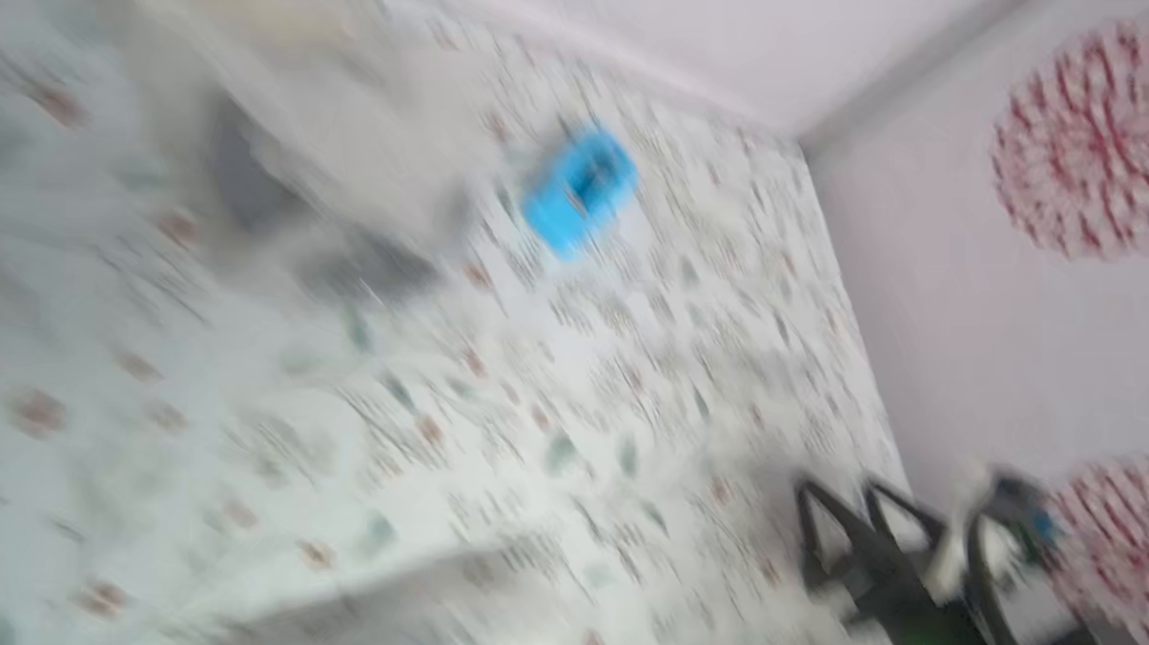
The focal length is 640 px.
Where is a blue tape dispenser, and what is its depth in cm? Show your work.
Pixel: (571, 207)
Opposite edges: (553, 166), (610, 219)
Size in pixels = √((610 − 553)² + (219 − 166)²) = 78 px
True size ≈ 5.7 cm
Distance from the camera = focal length × true size ÷ size in pixels = 640 × 5.7 ÷ 78 = 46.8 cm
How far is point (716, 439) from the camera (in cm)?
49.6
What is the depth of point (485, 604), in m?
0.350
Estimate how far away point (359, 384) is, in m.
0.349
